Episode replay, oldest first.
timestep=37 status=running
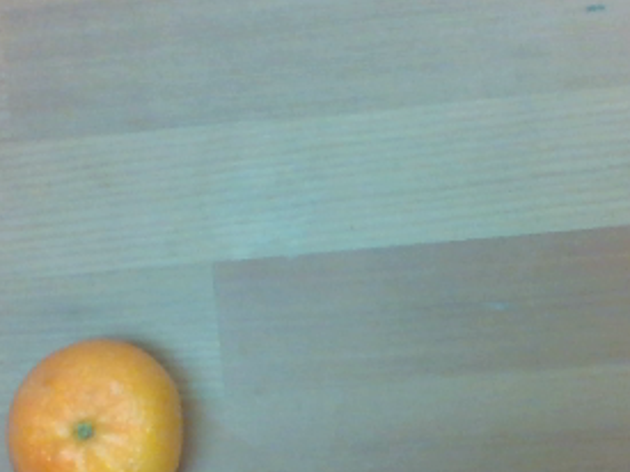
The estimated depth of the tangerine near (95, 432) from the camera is 403 mm.
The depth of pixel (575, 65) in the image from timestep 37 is 450 mm.
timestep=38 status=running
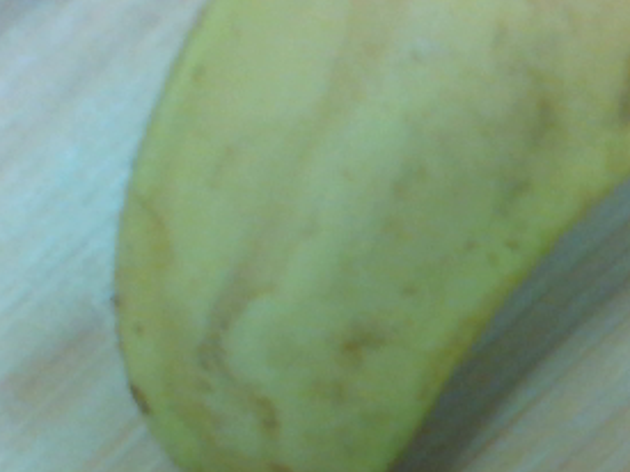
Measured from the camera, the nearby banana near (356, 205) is 109 mm away.
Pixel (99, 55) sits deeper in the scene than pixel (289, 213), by 34 mm.
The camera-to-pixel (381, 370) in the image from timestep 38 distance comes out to 114 mm.
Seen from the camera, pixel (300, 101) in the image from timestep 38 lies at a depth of 109 mm.
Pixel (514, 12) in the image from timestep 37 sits 452 mm from the camera.
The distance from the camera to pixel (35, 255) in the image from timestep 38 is 146 mm.
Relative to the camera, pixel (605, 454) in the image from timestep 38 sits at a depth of 144 mm.
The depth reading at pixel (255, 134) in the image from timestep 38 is 111 mm.
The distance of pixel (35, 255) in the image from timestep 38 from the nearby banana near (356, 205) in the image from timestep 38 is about 50 mm.
